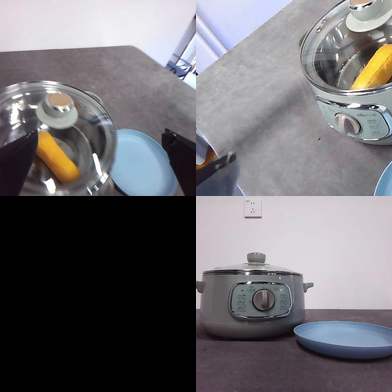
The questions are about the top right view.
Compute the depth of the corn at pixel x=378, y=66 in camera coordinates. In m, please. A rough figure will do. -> 0.46 m
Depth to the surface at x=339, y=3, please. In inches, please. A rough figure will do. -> 20 in
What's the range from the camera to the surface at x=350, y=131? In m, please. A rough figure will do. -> 0.41 m
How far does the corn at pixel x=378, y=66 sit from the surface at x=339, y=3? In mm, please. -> 132 mm
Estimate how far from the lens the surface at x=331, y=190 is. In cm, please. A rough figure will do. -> 45 cm
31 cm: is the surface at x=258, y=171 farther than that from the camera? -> Yep
